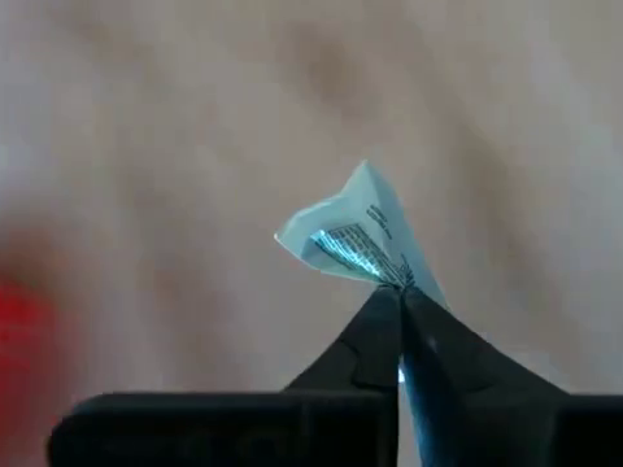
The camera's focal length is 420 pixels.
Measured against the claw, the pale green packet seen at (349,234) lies left.
